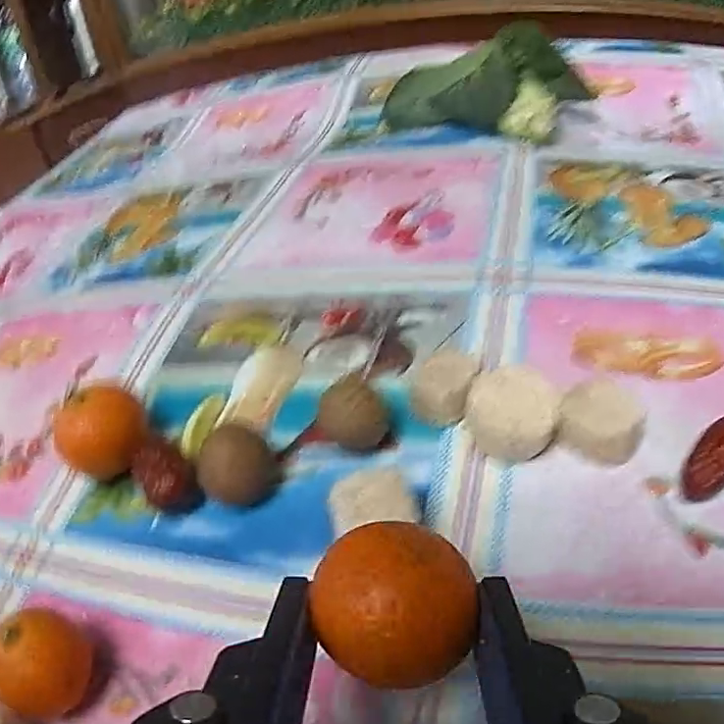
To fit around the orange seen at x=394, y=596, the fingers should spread 3.1 cm.
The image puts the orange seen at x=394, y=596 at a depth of 10.4 cm.
